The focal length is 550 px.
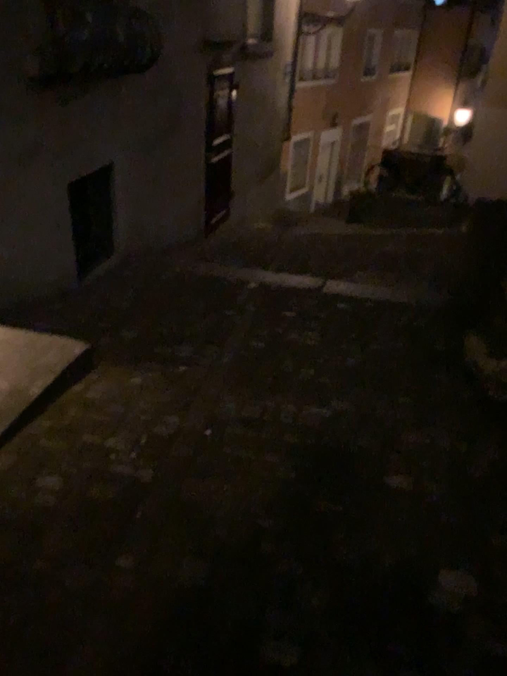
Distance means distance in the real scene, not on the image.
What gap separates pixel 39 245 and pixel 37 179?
0.38 metres

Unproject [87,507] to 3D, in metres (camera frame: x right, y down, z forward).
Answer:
(-0.52, 0.56, 1.75)

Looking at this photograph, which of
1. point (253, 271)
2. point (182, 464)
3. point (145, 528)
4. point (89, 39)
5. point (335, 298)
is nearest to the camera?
point (145, 528)

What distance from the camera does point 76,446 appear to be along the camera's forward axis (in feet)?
6.68

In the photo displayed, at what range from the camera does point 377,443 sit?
7.44 ft

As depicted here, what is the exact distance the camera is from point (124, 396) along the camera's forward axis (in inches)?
96.0

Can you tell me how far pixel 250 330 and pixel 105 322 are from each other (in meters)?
0.87

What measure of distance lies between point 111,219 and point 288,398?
2.65 meters

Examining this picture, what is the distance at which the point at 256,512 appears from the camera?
1808mm

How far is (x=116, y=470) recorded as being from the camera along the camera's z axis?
1.94 m

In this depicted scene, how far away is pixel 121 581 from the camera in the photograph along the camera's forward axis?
1.50 metres

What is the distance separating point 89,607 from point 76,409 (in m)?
0.98

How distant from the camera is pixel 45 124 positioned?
10.4 feet

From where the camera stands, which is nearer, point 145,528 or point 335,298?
point 145,528

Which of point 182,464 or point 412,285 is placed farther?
point 412,285

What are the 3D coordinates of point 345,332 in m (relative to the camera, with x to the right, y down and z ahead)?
(0.59, 0.01, 3.47)

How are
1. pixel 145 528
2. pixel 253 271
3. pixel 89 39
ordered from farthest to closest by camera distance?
pixel 253 271 → pixel 89 39 → pixel 145 528

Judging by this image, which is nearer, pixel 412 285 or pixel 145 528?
pixel 145 528

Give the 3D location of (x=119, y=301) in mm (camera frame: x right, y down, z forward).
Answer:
(-891, -198, 3682)

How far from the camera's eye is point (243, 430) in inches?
89.6

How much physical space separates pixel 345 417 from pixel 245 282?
2.13 m

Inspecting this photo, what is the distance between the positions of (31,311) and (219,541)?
6.88 ft

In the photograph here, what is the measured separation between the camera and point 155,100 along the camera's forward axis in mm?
4730
